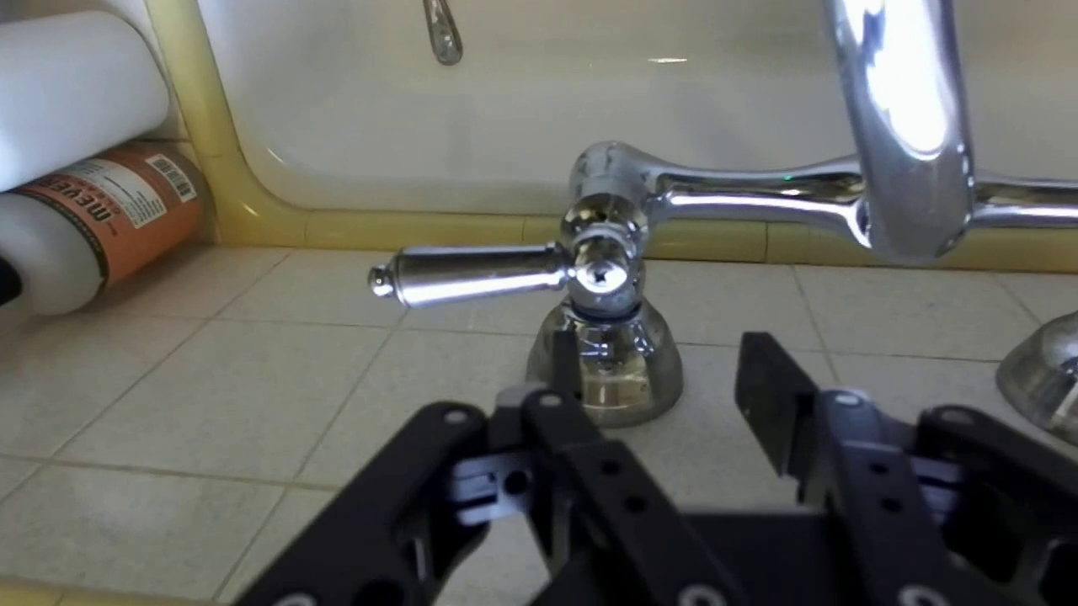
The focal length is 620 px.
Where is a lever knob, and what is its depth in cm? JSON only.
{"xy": [480, 272], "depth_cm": 18.6}
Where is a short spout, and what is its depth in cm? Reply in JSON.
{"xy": [914, 135], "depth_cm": 16.0}
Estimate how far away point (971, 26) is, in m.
0.44
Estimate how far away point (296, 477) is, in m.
0.24
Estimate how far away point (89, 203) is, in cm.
33.2
